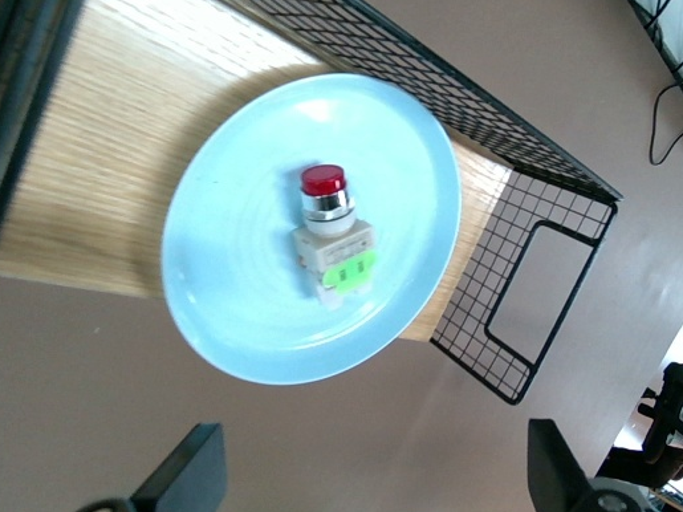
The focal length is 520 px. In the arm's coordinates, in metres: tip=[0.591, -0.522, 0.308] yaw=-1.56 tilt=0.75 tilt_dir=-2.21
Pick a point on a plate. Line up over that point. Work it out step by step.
Plate: at (246, 308)
Spot straight below the gripper: (221, 247)
Error right in the picture ≈ 0.006 m
Error up in the picture ≈ -0.041 m
Picture right, in the arm's axes = (cos(yaw), sin(yaw)) = (cos(-1.56), sin(-1.56)) = (0.011, -1.000)
Picture up, in the arm's axes = (-sin(yaw), cos(yaw)) = (1.000, 0.011)
Move = error right * picture right + error up * picture up = 0.006 * (0.011, -1.000) + (-0.041) * (1.000, 0.011) = (-0.041, -0.006) m
Goal = tip + move = (0.591, -0.522) + (-0.041, -0.006) = (0.550, -0.528) m
Length of the move = sqrt((-0.041)^2 + (-0.006)^2) = 0.041 m
Lined up to begin with (within 0.02 m)? 0.041 >= 0.02, so no
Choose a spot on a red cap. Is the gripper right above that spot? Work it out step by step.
Red cap: at (322, 179)
Spot straight below the gripper: (221, 247)
Error right in the picture ≈ 0.052 m
Error up in the picture ≈ 0.031 m
Picture right, in the arm's axes = (cos(yaw), sin(yaw)) = (cos(-1.56), sin(-1.56)) = (0.011, -1.000)
Picture up, in the arm's axes = (-sin(yaw), cos(yaw)) = (1.000, 0.011)
Move = error right * picture right + error up * picture up = 0.052 * (0.011, -1.000) + 0.031 * (1.000, 0.011) = (0.032, -0.052) m
Goal = tip + move = (0.591, -0.522) + (0.032, -0.052) = (0.623, -0.574) m
Length of the move = sqrt(0.032^2 + (-0.052)^2) = 0.061 m
Lined up (within 0.02 m)? 0.061 >= 0.02, so no
